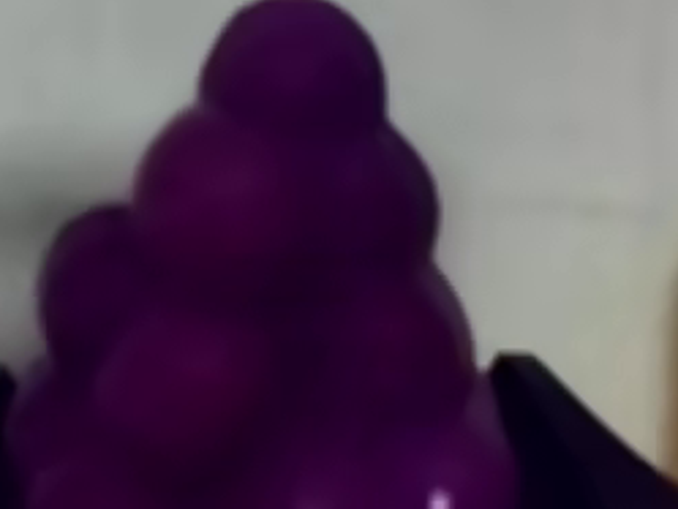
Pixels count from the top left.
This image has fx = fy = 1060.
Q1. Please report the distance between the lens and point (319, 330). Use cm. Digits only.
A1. 10.1

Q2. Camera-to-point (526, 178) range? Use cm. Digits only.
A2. 38.3

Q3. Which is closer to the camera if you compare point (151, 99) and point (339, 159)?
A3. point (339, 159)

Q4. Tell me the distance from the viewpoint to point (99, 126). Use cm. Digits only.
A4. 37.0

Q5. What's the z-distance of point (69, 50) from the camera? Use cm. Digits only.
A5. 37.3

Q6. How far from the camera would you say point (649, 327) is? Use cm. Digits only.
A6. 37.8

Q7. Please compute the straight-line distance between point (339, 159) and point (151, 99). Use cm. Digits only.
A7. 28.0

